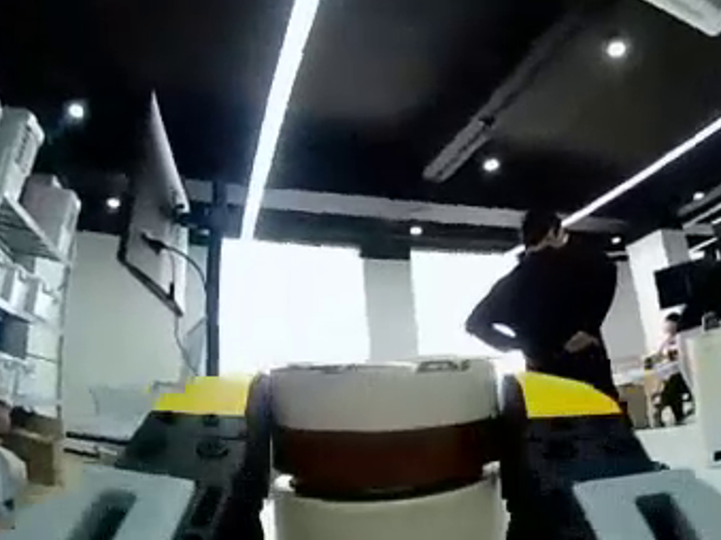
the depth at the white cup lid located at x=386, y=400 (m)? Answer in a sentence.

From the lens, the white cup lid located at x=386, y=400 is about 0.096 m away.

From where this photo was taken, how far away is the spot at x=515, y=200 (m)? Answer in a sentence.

The spot at x=515, y=200 has a depth from the camera of 4.543 m.

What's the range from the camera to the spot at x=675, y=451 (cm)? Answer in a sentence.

The camera sees the spot at x=675, y=451 at a depth of 62.6 cm.

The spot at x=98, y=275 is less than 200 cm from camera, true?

nope

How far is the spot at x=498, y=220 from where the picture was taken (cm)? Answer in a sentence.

The z-distance from the camera to the spot at x=498, y=220 is 476.9 cm.

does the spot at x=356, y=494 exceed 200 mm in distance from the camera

nope

